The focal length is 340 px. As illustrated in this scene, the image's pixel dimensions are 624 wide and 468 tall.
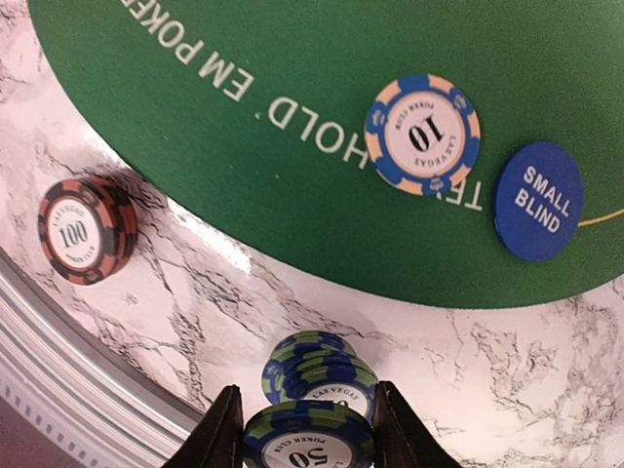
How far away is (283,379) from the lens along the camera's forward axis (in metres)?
0.120

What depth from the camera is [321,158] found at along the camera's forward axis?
0.114 metres

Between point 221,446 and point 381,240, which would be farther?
point 381,240

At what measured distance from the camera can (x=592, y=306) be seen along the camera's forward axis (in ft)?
0.428

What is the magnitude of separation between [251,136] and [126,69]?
0.058 meters

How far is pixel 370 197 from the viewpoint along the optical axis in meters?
0.117

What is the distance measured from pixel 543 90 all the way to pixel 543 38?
2.3 cm

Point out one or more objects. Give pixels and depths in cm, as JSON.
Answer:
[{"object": "blue disc", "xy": [537, 202], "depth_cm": 11.1}, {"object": "green mat", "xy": [292, 78], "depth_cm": 10.7}, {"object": "marble table", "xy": [547, 390], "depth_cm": 14.5}]

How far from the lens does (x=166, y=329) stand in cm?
13.7

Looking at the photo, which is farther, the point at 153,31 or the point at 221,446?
the point at 153,31

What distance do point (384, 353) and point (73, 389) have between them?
0.598 feet

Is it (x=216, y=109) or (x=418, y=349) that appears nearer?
(x=216, y=109)

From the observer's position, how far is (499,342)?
0.135m

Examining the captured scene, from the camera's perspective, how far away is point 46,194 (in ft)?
0.324

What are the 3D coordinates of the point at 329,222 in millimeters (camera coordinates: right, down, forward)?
(9, -3, 120)

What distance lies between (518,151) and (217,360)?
152mm

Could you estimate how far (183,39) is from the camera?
0.103 meters

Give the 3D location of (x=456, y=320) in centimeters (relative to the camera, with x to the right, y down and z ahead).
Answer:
(6.6, 3.8, 13.2)
